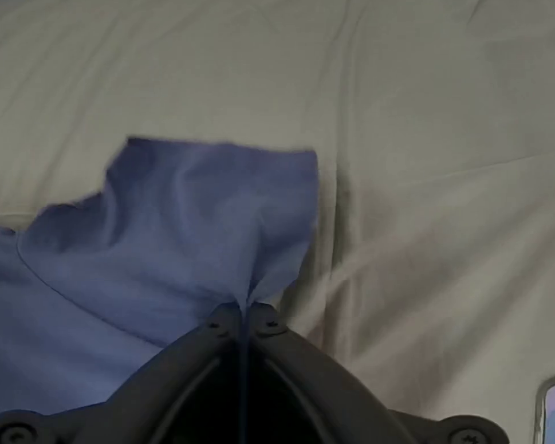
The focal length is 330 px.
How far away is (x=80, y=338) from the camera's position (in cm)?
17.8

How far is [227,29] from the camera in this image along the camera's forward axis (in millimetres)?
345

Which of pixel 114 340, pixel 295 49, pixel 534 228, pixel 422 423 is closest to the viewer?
pixel 422 423

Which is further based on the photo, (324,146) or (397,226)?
(324,146)

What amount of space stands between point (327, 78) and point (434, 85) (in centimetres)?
10.8

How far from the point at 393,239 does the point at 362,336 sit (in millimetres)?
69

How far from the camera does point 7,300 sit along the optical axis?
184 millimetres

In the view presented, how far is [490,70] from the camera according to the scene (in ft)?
0.93

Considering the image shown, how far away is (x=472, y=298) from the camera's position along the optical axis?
0.640 ft

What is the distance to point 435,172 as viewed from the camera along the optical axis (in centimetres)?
23.7

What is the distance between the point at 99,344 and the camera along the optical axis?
177 mm

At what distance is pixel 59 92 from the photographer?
0.31m

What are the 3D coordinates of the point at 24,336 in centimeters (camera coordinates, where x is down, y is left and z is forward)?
(9.0, 17.5, 17.8)

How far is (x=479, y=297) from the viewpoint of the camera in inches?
7.66

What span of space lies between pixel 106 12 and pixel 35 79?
0.578ft

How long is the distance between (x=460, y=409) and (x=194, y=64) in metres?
0.39

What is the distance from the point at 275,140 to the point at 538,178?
0.23 meters

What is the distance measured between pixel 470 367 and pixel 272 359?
16.9 centimetres

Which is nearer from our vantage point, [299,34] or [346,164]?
[346,164]

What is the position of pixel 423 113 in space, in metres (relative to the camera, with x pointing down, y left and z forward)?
(-0.093, -0.133, 0.263)

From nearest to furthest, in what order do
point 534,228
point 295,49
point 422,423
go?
1. point 422,423
2. point 534,228
3. point 295,49

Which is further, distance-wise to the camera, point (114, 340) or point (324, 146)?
point (324, 146)

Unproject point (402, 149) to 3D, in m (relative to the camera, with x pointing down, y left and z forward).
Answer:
(-0.056, -0.103, 0.249)
